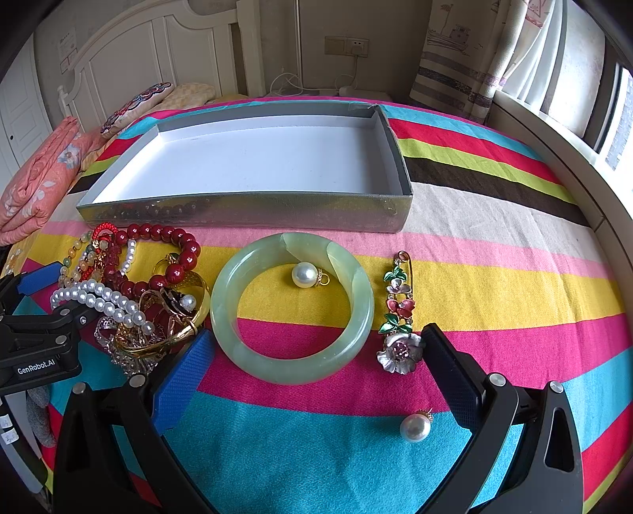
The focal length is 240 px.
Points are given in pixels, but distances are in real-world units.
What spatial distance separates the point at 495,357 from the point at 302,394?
0.340 feet

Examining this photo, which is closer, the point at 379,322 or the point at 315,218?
the point at 379,322

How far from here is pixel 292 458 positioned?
0.254ft

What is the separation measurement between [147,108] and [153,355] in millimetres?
992

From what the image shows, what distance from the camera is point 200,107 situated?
338mm

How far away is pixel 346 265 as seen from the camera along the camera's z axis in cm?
11.5

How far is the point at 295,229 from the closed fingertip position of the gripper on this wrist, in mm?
62

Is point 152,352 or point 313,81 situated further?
point 313,81

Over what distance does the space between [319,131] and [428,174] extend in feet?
0.401

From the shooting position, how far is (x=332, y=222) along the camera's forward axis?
0.142 meters

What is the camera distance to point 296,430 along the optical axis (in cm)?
8.6

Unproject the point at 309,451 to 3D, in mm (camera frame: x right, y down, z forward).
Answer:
(-4, 81, 80)

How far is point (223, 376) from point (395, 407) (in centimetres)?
8.0

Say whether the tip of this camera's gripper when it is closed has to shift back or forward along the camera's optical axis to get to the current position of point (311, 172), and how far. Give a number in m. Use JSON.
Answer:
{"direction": "forward", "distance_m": 0.057}

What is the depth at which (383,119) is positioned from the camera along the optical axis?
197mm

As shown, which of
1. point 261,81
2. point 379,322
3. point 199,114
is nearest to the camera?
point 379,322

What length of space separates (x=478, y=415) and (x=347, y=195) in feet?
0.380

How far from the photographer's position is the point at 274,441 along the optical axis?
82mm

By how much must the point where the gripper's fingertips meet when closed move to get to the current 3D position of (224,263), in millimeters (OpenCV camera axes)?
(-57, -35, 8)

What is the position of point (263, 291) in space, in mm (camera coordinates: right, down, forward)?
(-29, 16, 126)

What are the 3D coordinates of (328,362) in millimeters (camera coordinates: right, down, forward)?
(4, 39, 89)

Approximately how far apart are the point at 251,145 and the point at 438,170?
18.4 centimetres

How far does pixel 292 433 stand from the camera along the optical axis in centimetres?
8.5

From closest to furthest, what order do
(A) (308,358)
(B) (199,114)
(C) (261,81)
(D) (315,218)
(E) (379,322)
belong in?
(A) (308,358), (E) (379,322), (D) (315,218), (B) (199,114), (C) (261,81)

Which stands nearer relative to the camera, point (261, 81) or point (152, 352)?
point (152, 352)

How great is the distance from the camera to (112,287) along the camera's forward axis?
4.05 inches

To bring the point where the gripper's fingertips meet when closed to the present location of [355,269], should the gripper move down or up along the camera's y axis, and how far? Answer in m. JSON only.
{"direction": "up", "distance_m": 0.033}
